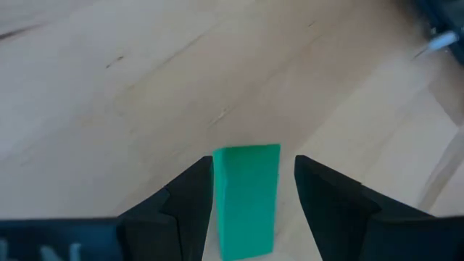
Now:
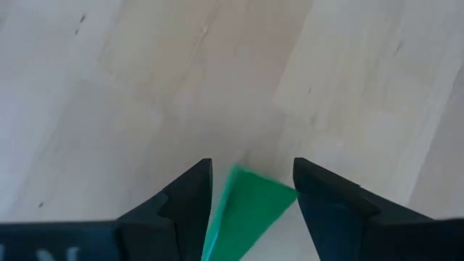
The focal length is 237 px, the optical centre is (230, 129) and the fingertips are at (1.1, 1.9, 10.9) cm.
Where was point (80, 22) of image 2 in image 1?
[117, 60]
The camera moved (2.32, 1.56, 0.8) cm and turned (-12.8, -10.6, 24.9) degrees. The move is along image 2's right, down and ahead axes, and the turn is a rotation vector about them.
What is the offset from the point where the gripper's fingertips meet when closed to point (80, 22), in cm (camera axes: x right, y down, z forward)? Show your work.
In image 1: (117, 60)
Lens distortion: small
Without the rotation = (117, 60) rotated by (12.8, 10.6, -24.9) degrees = (131, 54)
Disparity in x = 131 − 80 = 51 px
Pixels from centre = 131 − 230 = -99 px
Depth = (focal length × move right − pixels from centre × move ahead) / disparity = (237 × 2.32 − (-99) × 0.8) / 51 = (549.84 − (-79.2)) / 51 = 629.04 / 51 = 12.3 cm
Right of the camera = (x − centre x) × depth / focal length = (80 − 230) × 12.3 / 237 = -7.8 cm
Down from the camera = (y − centre y) × depth / focal length = (22 − 129) × 12.3 / 237 = -5.6 cm
From the fingertips = (right, down, depth) − fingertips = (-7.8, -5.6, 12.3) − (1.1, 1.9, 10.9) = (-8.9, -7.5, 1.4) cm
Between the fingers? no
